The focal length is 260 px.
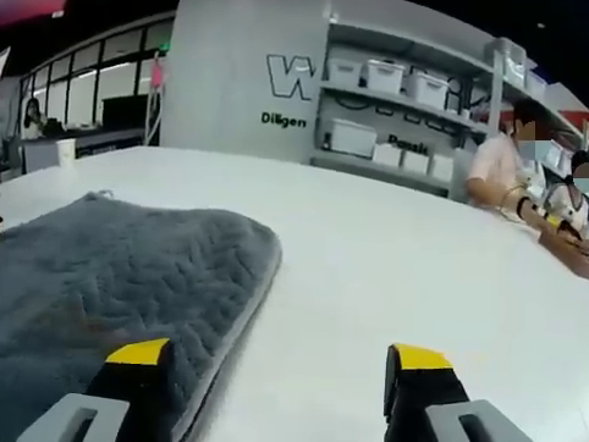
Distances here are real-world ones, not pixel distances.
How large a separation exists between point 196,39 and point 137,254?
9.407 ft

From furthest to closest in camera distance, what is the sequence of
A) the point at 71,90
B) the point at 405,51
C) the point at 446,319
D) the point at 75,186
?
1. the point at 71,90
2. the point at 405,51
3. the point at 75,186
4. the point at 446,319

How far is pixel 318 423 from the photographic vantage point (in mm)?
118

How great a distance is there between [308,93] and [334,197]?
213.9cm

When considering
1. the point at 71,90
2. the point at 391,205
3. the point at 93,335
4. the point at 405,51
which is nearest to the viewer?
the point at 93,335

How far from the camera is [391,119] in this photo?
2.317m

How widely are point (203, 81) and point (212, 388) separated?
283.5 cm

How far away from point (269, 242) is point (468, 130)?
9.227 feet

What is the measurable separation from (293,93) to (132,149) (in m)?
1.876

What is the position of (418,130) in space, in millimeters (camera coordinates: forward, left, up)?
(2305, -1271, 922)

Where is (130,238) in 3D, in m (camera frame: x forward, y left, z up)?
(0.230, 0.170, -0.018)

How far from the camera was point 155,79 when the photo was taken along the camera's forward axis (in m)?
2.089

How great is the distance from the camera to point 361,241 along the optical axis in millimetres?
383

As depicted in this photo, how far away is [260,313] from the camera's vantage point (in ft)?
0.675

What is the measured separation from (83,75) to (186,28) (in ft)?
8.682

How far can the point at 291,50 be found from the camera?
2203 mm

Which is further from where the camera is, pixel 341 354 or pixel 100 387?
pixel 341 354

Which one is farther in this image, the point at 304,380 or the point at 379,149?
the point at 379,149

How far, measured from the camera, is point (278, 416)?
0.391 ft

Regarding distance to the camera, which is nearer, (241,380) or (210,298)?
(241,380)

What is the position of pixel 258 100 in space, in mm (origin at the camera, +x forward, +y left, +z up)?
(2422, 347, 1231)

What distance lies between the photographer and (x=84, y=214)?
269 millimetres

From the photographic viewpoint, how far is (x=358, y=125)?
2032mm
